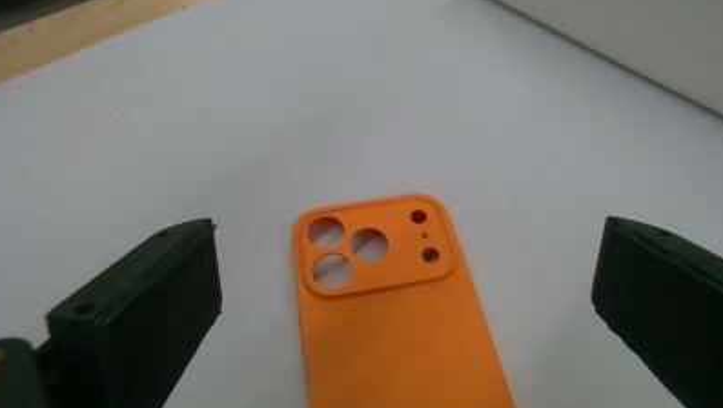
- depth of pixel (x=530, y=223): 19.9 cm
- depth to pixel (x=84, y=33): 30.9 cm
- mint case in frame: no
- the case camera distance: 15.9 cm
